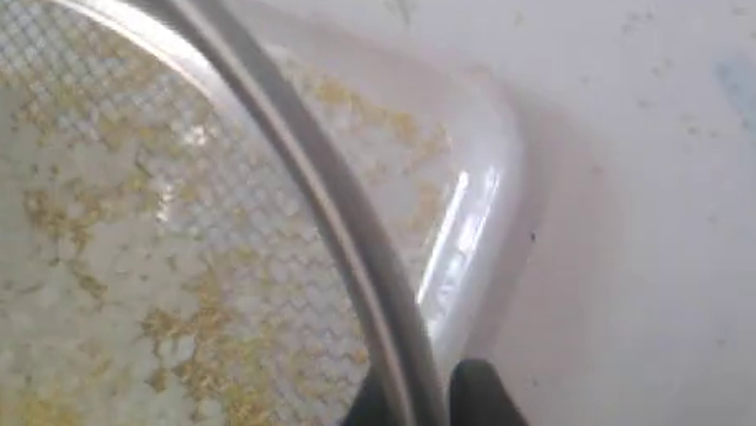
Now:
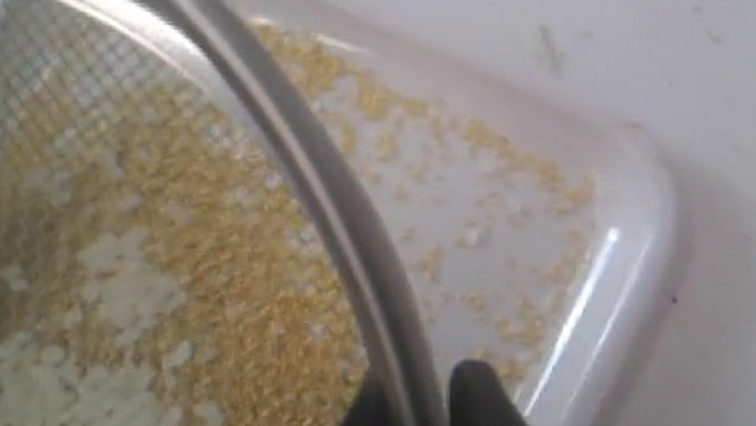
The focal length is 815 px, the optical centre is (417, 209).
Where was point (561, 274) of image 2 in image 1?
[420, 223]
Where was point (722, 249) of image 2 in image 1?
[575, 183]
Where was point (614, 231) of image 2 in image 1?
[466, 177]
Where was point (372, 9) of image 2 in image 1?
out of view
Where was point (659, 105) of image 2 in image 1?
[505, 45]
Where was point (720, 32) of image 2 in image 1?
out of view
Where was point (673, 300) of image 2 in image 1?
[532, 238]
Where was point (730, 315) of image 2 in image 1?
[587, 247]
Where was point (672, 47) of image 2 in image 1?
out of view
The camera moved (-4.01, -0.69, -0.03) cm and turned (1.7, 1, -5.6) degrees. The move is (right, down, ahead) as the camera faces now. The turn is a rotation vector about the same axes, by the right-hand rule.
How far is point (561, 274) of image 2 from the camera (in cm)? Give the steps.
In image 1: (420, 223)
Lens distortion: small
Corrected for the turn = (420, 223) rotated by (-1.7, -1, 5.6) degrees = (403, 247)
Parallax in x = 403 − 561 = -158 px
Pixels from centre = 403 − 417 = -14 px
Depth = (focal length × move right − pixels from centre × move ahead) / parallax = (815 × (-4.01) − (-14) × (-0.03)) / (-158) = (-3268.15 − 0.42) / (-158) = -3268.57 / (-158) = 20.7 cm
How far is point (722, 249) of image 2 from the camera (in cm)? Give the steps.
In image 1: (575, 183)
Lens distortion: small
Corrected for the turn = (575, 183) rotated by (-1.7, -1, 5.6) degrees = (561, 222)
Parallax in x = 561 − 722 = -161 px
Pixels from centre = 561 − 417 = 144 px
Depth = (focal length × move right − pixels from centre × move ahead) / parallax = (815 × (-4.01) − 144 × (-0.03)) / (-161) = (-3268.15 − (-4.32)) / (-161) = -3263.83 / (-161) = 20.3 cm
